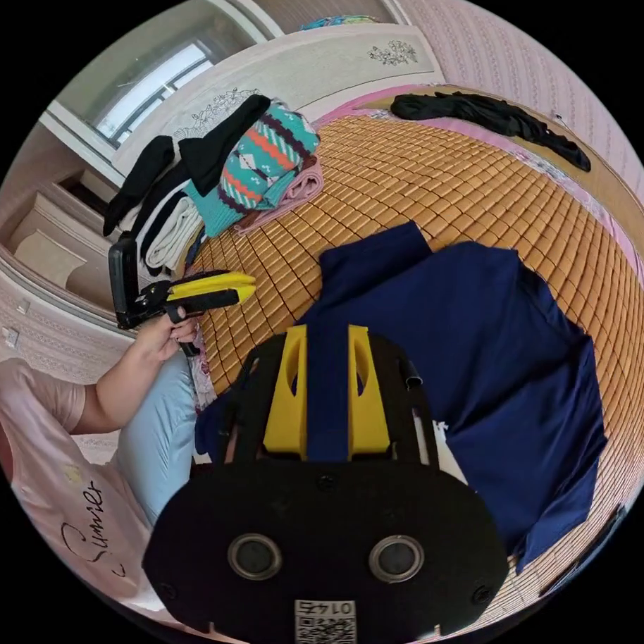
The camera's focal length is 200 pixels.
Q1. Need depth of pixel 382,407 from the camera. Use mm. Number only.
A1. 68

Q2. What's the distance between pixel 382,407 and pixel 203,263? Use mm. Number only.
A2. 575

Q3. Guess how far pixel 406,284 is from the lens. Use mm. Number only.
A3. 218

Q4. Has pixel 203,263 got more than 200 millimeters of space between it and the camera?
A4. Yes.

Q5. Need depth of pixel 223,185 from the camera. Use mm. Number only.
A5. 302

